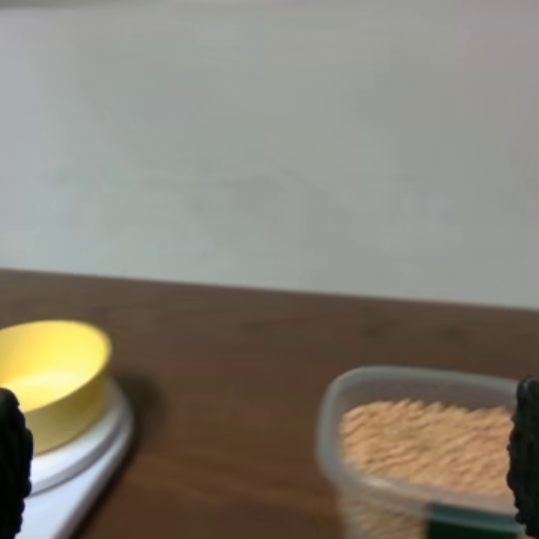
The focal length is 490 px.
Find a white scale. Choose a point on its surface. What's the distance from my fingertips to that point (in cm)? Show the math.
Where the fingertips would meet: pixel (259, 445), depth: about 9.5 cm
White scale: pixel (74, 470), depth: about 32.1 cm
Ahead = object depth - fingertip depth = 32.1 - 9.5 = 22.6 cm
Right of the fingertips: about -12.3 cm
Down from the fingertips: about 10.0 cm
Straight-line distance = sqrt(ahead^2 + right^2 + down^2) = sqrt(22.6^2 + (-12.3)^2 + 10.0^2) = 27.6 cm
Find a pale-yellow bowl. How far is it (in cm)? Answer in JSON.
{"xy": [36, 358], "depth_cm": 39.1}
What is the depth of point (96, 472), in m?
0.330
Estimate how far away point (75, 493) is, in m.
0.315
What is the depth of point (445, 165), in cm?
55.0
